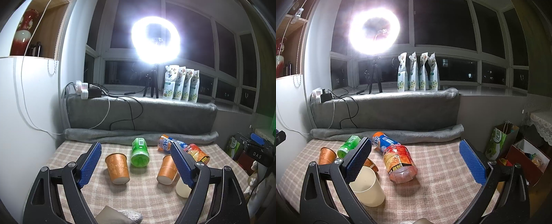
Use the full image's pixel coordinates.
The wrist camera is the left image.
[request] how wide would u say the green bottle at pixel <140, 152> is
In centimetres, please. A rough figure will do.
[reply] 6 cm wide.
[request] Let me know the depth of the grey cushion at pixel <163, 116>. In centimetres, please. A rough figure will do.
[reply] Approximately 49 cm.
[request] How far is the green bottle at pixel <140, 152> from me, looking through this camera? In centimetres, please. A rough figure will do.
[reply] About 33 cm.
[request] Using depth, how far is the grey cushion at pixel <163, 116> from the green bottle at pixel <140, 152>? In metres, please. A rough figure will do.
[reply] About 0.23 m.
